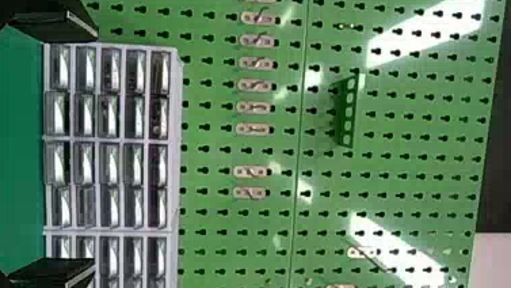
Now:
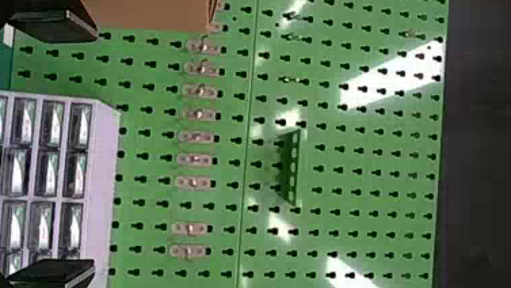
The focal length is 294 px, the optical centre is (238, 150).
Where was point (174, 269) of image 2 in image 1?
[237, 209]
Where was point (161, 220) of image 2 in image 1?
[225, 165]
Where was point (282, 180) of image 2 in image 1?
[336, 125]
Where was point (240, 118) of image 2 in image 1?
[296, 67]
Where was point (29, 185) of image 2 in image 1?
[120, 129]
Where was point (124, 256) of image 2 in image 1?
[192, 197]
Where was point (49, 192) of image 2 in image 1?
[139, 134]
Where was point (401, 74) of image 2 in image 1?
[458, 15]
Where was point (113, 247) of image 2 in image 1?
[182, 190]
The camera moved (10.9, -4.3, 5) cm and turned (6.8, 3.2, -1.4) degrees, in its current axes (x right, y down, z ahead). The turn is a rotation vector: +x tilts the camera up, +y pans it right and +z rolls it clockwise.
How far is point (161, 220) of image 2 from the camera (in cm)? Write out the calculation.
Same point in image 1: (225, 165)
Lens distortion: small
Corrected for the turn = (225, 165) rotated by (-6.8, -3.2, 1.4) degrees = (207, 200)
Parallax in x = 207 - 161 = 46 px
Pixels from centre = 207 - 238 = -31 px
Depth = (focal length * move right - pixels from centre * move ahead) / parallax = (294 * 10.9 - (-31) * 5) / 46 = (3204.6 - (-155)) / 46 = 3359.6 / 46 = 73.0 cm
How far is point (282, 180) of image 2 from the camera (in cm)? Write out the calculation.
Same point in image 1: (336, 125)
Lens distortion: small
Corrected for the turn = (336, 125) rotated by (-6.8, -3.2, 1.4) degrees = (318, 162)
Parallax in x = 318 - 282 = 36 px
Pixels from centre = 318 - 238 = 80 px
Depth = (focal length * move right - pixels from centre * move ahead) / parallax = (294 * 10.9 - 80 * 5) / 36 = (3204.6 - 400) / 36 = 2804.6 / 36 = 77.9 cm
